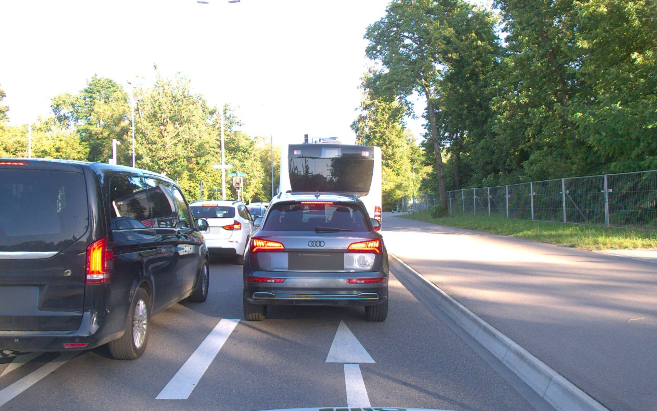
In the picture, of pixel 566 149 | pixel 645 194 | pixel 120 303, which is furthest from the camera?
pixel 566 149

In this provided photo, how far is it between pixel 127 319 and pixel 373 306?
310 cm

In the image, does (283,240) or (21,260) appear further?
(283,240)

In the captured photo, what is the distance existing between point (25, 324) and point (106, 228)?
928 millimetres

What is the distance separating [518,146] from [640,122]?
1466cm

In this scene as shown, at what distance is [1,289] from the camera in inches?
176

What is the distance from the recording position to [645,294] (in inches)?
306

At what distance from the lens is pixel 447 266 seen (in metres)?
11.8

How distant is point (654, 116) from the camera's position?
18.5 meters

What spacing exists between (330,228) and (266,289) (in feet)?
3.29

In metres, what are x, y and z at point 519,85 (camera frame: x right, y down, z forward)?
(11.71, -7.01, 34.90)

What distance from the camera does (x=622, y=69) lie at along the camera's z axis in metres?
21.3

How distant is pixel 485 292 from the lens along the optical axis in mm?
8371

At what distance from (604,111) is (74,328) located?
19.1 metres

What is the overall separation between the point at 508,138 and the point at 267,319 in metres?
29.1

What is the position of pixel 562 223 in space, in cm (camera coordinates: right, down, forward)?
(927, 82, 2238)

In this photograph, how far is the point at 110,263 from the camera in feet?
15.2

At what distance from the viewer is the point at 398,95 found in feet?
123

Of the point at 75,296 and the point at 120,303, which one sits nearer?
the point at 75,296

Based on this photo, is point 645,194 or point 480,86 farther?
point 480,86

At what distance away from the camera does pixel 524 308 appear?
7096 mm

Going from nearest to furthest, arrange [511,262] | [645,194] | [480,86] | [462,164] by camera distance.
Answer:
[511,262], [645,194], [480,86], [462,164]

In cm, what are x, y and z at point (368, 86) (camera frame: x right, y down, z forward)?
(269, -859, 4291)
